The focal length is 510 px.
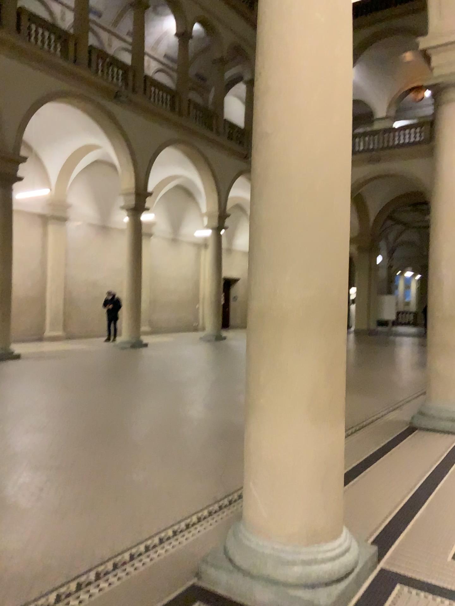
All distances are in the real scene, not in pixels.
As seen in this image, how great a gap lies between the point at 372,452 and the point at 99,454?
8.33ft

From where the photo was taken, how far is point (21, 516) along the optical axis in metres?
3.24

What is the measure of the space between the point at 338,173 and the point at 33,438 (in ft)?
12.6

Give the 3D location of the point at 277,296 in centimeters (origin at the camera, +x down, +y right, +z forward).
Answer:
(0, 25, 250)

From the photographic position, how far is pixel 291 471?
2.49 m

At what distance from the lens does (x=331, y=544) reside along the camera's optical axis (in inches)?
98.7

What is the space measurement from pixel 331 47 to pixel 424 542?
2.86 m

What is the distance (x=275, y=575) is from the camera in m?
2.43

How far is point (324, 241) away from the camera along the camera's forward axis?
251cm

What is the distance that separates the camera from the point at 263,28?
2.62 metres

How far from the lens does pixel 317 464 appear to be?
2500 mm

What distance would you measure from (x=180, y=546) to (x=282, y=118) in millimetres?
2413

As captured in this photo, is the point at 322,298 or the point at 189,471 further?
the point at 189,471

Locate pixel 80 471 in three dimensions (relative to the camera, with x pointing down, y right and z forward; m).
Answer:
(1.41, -1.17, 4.07)

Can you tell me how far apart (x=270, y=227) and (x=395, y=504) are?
2360mm

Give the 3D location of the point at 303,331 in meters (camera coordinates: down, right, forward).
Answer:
(0.17, 0.38, 2.48)

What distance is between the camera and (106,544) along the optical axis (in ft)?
9.57

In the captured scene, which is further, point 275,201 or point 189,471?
point 189,471

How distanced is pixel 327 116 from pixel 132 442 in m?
3.53

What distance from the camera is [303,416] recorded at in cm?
248
